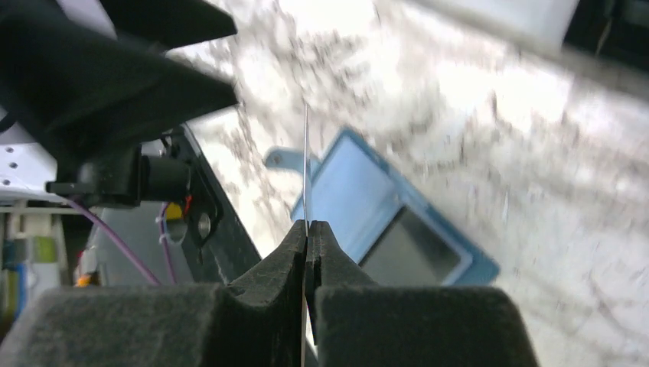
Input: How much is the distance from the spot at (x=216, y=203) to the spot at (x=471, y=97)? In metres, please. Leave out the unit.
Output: 0.316
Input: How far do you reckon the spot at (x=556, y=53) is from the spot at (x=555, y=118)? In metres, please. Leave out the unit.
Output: 0.037
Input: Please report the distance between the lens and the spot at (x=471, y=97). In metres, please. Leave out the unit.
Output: 0.213
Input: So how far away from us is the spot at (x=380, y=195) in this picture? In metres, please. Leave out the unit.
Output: 0.244
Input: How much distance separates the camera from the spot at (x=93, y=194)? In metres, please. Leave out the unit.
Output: 0.358
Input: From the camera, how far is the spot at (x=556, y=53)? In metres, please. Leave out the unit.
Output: 0.182
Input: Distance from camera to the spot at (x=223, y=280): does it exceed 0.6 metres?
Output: no
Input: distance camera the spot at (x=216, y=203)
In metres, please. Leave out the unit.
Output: 0.414
